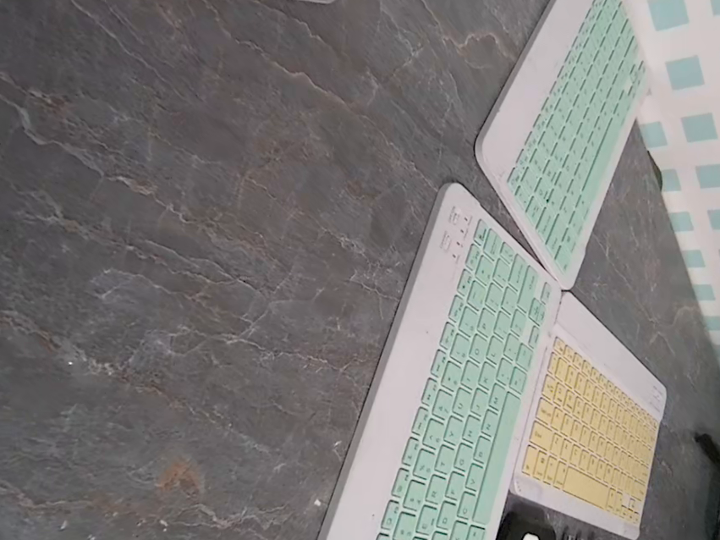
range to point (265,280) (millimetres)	266
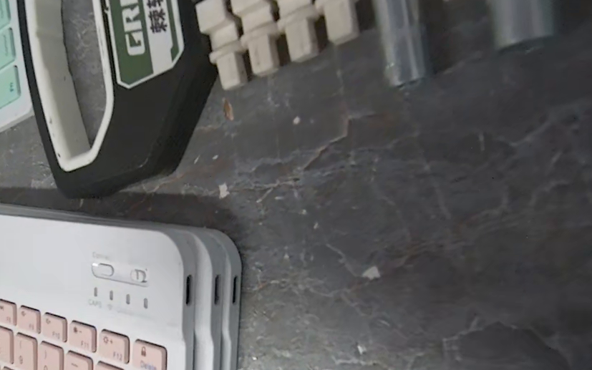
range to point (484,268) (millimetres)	136
